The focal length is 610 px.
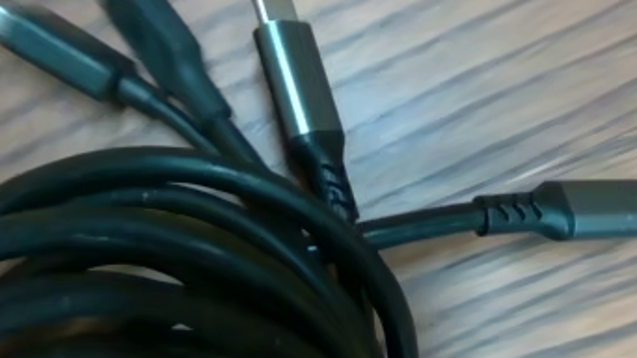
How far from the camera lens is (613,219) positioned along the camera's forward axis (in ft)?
0.351

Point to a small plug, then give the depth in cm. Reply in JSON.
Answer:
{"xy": [585, 213], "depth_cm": 10.6}

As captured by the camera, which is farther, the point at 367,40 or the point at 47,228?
the point at 367,40

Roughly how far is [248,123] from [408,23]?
38 millimetres

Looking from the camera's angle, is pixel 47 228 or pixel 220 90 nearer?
pixel 47 228

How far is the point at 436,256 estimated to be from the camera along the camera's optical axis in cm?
11.5

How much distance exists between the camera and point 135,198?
97 mm

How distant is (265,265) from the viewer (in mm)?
85

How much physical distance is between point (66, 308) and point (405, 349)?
2.03 inches

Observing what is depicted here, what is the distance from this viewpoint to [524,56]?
0.121m

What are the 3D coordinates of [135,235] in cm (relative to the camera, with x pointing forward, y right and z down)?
(8.2, -2.4, 0.8)

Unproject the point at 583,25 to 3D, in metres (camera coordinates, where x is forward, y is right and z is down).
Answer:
(0.123, 0.055, -0.032)

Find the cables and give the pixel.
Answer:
[138,308]

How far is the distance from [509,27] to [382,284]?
6.2 centimetres

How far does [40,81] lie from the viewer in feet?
0.395

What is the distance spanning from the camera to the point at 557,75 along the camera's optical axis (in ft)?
0.396

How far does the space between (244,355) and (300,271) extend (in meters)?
0.019

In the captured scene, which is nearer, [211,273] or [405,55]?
[211,273]

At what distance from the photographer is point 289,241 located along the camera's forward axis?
9.5 centimetres
